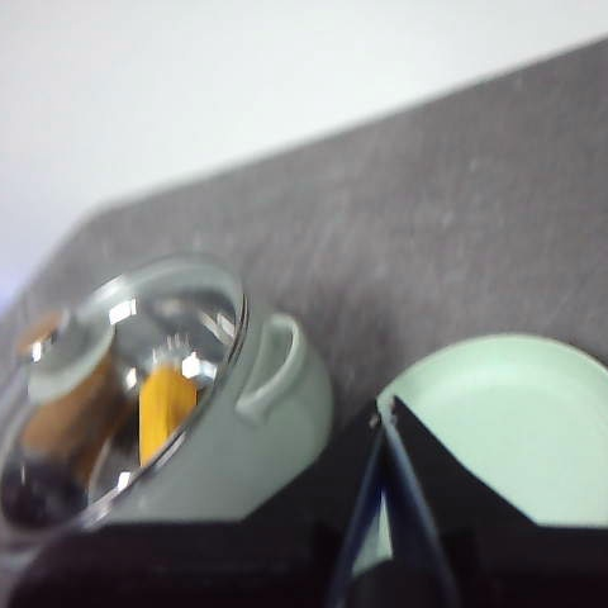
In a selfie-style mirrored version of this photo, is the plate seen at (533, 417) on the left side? yes
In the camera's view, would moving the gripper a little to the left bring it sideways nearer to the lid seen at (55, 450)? yes
